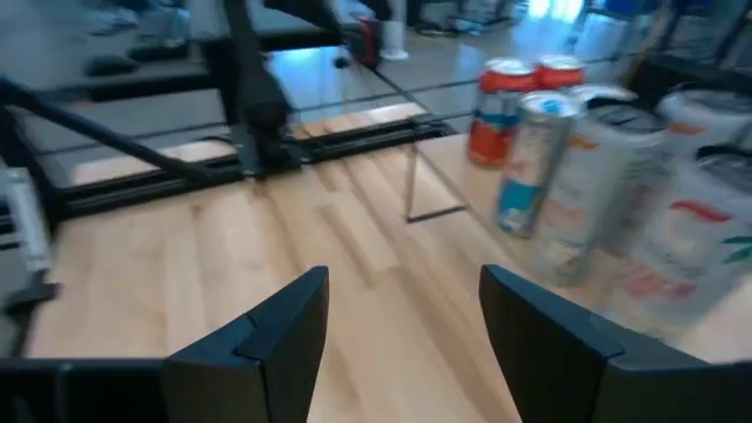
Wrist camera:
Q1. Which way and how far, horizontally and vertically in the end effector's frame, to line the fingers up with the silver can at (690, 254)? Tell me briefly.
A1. Move the gripper 183 millimetres right and 48 millimetres down.

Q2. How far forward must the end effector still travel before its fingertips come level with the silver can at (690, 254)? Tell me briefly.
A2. I'd say 113 millimetres.

